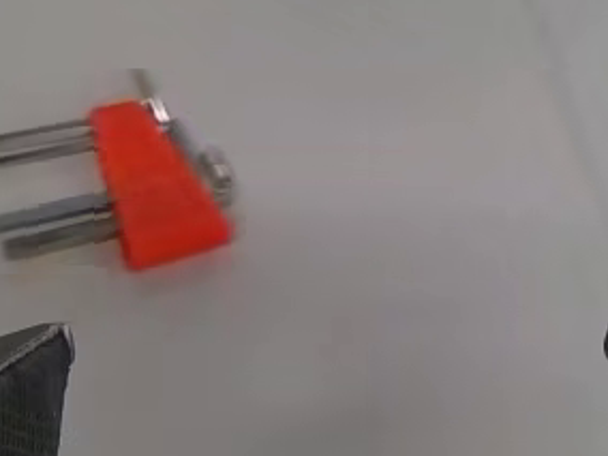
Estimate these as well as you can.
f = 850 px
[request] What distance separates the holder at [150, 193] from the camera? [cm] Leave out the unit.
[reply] 22.8
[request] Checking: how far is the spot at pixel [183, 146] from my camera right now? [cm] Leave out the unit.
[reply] 25.1
